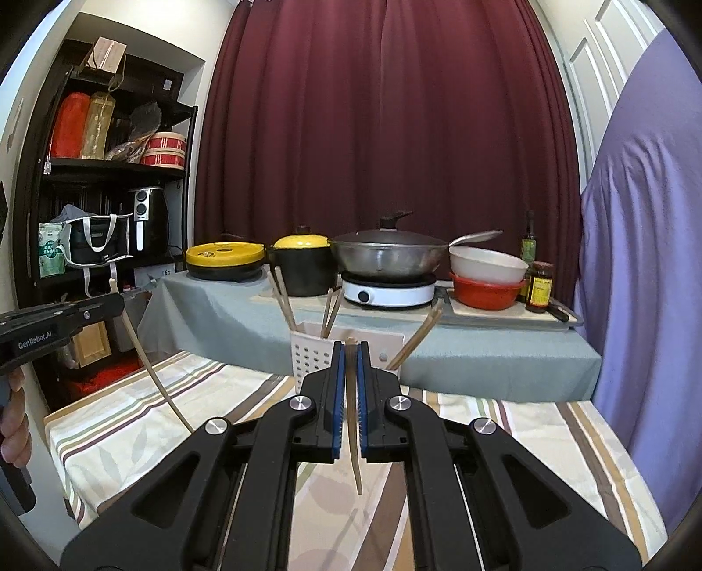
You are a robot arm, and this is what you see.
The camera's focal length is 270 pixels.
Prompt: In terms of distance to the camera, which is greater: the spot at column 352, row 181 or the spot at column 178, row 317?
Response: The spot at column 352, row 181 is further.

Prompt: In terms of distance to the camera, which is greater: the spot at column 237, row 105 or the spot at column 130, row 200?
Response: The spot at column 237, row 105 is further.

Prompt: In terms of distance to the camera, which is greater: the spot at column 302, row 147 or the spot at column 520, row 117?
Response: The spot at column 302, row 147 is further.

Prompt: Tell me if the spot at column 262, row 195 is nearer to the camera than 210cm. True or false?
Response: True.

